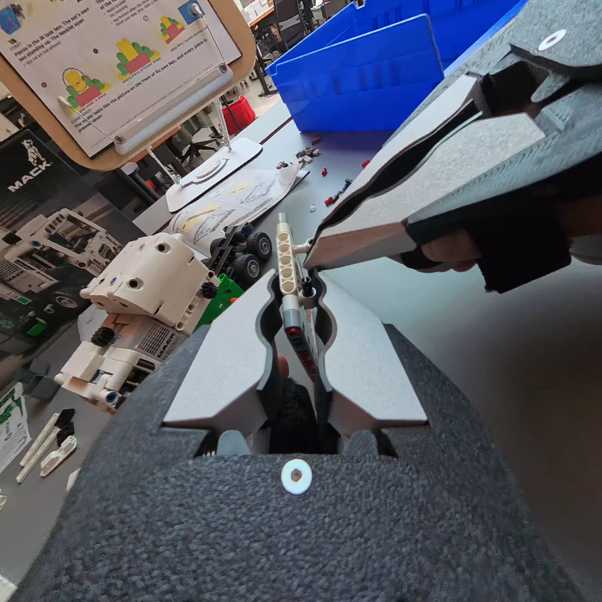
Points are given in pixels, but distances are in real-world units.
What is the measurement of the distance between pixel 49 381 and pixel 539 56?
0.46 m

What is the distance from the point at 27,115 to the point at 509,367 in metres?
7.69

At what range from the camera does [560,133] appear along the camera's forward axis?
0.211ft

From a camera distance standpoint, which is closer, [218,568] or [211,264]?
[218,568]

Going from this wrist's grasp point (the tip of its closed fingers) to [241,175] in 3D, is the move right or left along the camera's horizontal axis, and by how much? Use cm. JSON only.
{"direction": "left", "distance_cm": 10.8}

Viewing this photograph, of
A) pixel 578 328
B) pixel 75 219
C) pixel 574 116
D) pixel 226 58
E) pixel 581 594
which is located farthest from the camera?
pixel 226 58

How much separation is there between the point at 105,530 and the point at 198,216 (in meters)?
0.40

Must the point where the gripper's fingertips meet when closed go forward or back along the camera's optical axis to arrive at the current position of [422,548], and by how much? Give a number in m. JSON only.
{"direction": "back", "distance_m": 0.111}

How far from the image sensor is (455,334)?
0.515 feet

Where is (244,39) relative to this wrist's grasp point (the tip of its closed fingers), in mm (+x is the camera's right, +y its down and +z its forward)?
(-89, -395, 244)

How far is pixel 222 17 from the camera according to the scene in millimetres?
385

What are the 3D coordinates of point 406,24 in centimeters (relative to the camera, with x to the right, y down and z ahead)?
(9.6, -25.1, 23.0)

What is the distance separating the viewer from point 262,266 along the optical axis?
278 mm

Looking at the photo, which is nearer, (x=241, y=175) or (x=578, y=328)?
(x=578, y=328)

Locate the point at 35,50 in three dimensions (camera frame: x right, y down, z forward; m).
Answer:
(-0.366, -0.346, 0.348)

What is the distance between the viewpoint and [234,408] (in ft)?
0.22

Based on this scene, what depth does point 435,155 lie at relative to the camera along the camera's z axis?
92 mm

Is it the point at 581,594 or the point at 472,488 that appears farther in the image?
the point at 581,594

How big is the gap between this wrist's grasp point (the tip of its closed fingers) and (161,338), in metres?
0.11

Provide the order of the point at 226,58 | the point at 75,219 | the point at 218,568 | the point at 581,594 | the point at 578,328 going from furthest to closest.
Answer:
the point at 226,58 → the point at 75,219 → the point at 578,328 → the point at 581,594 → the point at 218,568

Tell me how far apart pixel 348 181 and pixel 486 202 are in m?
0.25

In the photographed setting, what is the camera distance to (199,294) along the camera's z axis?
0.20m

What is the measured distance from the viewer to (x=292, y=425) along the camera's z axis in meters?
0.15

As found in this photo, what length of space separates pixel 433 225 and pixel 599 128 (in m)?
0.04

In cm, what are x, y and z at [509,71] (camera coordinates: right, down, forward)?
(7.3, -8.0, 8.8)

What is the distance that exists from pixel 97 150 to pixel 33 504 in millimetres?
439

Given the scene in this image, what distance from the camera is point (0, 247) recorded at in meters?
0.31
